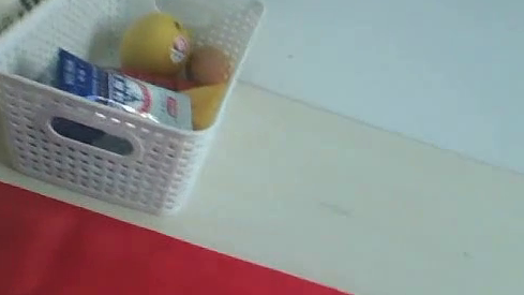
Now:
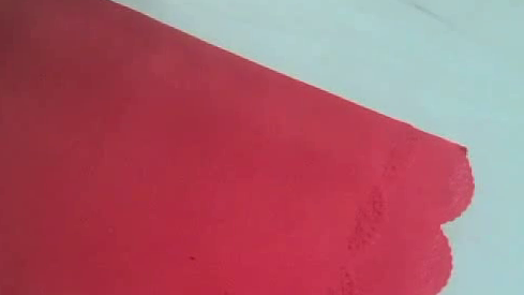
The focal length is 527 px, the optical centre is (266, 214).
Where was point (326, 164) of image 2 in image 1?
out of view
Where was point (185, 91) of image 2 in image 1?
[187, 278]
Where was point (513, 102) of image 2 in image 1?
[406, 267]
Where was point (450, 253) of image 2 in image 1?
out of view
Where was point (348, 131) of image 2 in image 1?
out of view
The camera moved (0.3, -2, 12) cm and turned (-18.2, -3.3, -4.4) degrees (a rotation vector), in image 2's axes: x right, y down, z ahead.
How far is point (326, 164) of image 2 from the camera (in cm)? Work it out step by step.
In image 1: out of view, so can't triangulate
Depth ~ 22.4 cm
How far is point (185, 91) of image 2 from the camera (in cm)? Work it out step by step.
In image 1: (187, 278)
Lens distortion: small
With the camera's turn undone = (187, 278) rotated by (18.2, 3.3, 4.4) degrees = (219, 104)
Shift in x = 219 - 185 = 34 px
Pixels from centre = 219 - 266 = -47 px
Depth = (focal length * move right - pixels from centre * move ahead) / shift = (527 * 0.3 - (-47) * 12) / 34 = (158.1 - (-564)) / 34 = 722.1 / 34 = 21.2 cm
